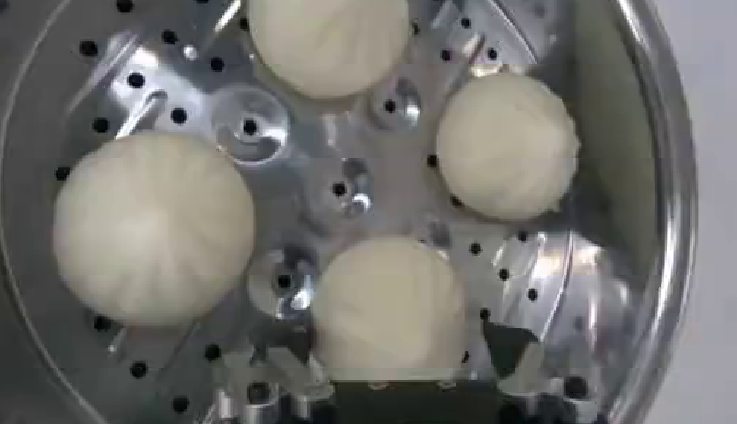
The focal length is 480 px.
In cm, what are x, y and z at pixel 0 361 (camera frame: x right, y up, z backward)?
(-12.7, -5.2, -16.4)

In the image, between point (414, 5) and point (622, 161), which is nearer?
point (622, 161)

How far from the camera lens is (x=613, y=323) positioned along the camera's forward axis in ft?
0.73

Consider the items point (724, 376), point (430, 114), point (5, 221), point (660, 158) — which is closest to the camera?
point (5, 221)

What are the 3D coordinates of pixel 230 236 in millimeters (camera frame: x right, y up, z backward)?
(-51, -9, -178)

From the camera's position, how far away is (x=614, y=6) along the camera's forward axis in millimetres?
208

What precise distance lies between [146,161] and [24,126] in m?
0.07

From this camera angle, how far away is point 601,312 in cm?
23.5

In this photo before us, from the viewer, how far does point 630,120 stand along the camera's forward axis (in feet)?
0.71

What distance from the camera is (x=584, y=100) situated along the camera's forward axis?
0.756ft

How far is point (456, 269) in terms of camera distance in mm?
249

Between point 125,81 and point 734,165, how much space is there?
0.41 meters

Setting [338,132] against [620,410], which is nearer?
[620,410]

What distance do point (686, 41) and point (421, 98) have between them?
28.1 centimetres

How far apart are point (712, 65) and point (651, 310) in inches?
10.76

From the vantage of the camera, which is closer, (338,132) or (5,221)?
(5,221)

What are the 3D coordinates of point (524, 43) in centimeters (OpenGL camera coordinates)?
(8.6, 9.3, -26.4)

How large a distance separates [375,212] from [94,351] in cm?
13.5

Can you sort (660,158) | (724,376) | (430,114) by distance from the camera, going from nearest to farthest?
(660,158), (430,114), (724,376)

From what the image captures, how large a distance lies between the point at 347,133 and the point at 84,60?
11.8 cm

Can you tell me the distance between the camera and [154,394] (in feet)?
0.65

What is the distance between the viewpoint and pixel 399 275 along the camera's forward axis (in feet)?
0.66

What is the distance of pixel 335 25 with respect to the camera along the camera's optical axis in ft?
0.66
